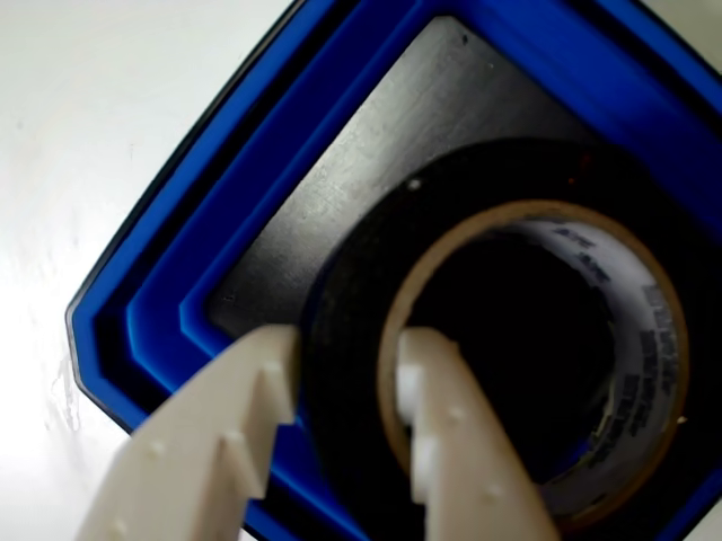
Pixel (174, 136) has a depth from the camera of 17.6 centimetres.
